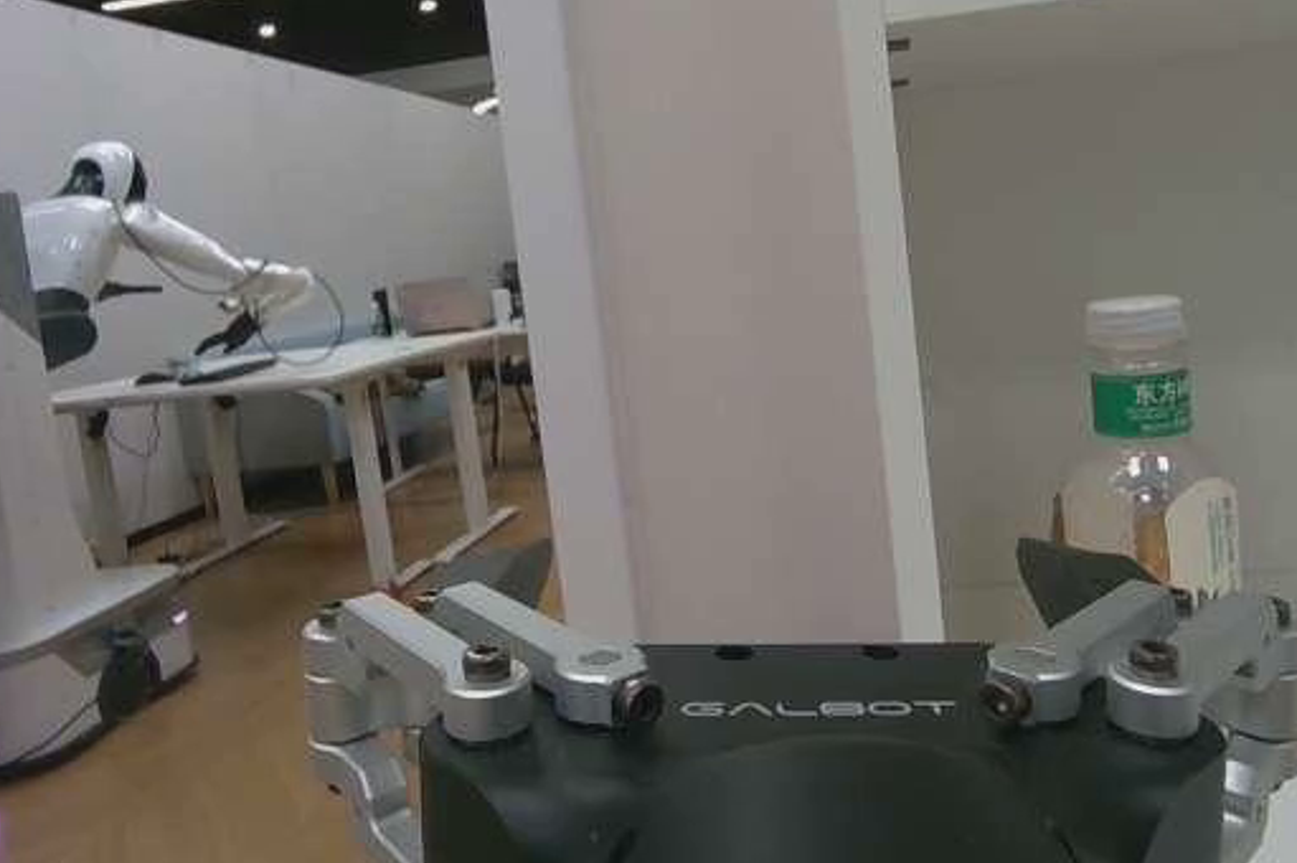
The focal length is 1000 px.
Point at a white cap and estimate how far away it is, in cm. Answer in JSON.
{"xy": [1145, 321], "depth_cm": 41.8}
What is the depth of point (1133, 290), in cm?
62.3
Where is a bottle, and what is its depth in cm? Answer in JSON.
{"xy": [1145, 498], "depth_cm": 41.4}
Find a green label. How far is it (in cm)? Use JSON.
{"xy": [1133, 404], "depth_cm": 42.0}
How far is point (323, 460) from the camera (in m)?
4.249
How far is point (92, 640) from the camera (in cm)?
230.3
